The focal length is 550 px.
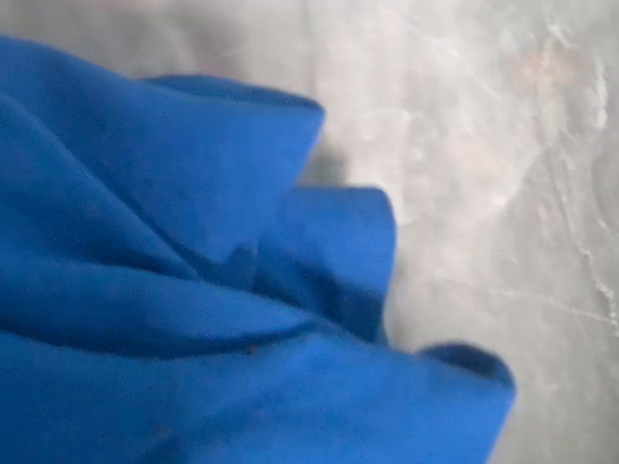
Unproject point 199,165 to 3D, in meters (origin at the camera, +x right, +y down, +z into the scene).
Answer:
(-0.025, -0.014, 0.127)

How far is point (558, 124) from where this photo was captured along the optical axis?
0.248 metres

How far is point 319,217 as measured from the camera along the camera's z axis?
0.154 m

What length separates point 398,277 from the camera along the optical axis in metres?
0.180

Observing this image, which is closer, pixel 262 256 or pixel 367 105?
pixel 262 256

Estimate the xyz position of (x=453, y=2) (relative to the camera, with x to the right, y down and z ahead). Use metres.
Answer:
(0.041, -0.069, 0.210)

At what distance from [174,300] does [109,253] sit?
0.018m

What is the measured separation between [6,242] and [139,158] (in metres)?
0.034

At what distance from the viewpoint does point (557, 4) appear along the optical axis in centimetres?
25.5

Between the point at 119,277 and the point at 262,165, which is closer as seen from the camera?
the point at 119,277

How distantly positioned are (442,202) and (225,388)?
0.099 meters

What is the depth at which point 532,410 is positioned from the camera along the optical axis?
8.73 inches

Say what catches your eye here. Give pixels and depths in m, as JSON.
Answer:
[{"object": "blue shirt", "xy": [13, 259], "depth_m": 0.098}]

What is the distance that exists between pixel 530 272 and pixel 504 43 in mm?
74

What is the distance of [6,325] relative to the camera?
98 mm

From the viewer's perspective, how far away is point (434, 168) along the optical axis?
0.197 m

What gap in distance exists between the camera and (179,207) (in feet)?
0.408

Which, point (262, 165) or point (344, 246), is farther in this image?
point (344, 246)
